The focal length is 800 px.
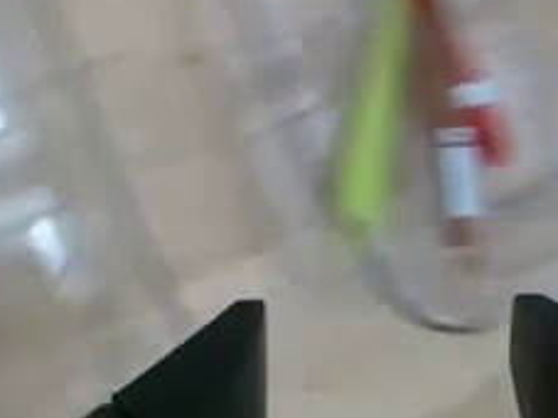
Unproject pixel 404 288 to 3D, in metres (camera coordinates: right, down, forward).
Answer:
(0.054, 0.034, 0.338)

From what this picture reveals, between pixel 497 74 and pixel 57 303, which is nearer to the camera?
pixel 57 303

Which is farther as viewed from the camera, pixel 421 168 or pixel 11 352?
pixel 421 168

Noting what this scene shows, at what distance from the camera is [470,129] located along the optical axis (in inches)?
12.85

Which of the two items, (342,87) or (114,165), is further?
(342,87)

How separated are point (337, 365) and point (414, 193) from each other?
0.263 feet

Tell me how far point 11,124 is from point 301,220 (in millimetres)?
117

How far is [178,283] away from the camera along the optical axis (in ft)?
1.010

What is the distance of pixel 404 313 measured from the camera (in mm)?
337

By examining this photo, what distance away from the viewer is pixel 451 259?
34.6 cm

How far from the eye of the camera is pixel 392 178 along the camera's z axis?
34.0 cm

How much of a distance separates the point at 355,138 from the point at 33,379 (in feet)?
0.503

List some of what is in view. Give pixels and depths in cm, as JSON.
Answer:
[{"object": "green utensil", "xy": [372, 138], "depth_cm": 32.7}]

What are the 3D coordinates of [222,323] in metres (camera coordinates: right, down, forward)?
(-0.007, 0.014, 0.098)

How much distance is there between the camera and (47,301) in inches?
11.50

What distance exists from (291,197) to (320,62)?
0.195 feet

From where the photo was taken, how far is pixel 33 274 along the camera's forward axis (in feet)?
0.956

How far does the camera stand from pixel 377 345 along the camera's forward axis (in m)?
0.331
